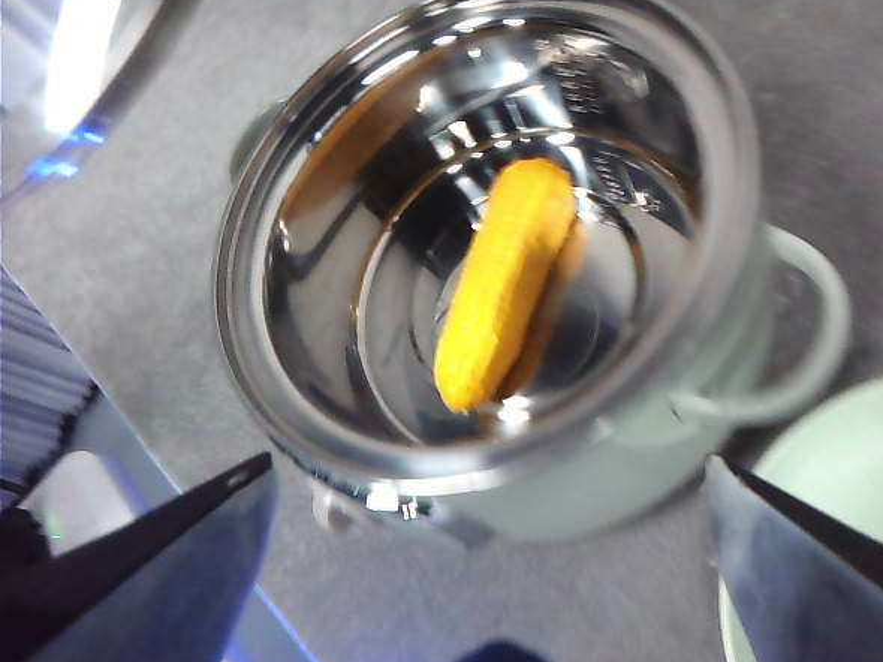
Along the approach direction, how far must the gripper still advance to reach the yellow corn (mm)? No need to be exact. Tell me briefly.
184 millimeters.
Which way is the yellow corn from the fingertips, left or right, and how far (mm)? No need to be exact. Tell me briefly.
6 millimeters to the right, approximately.
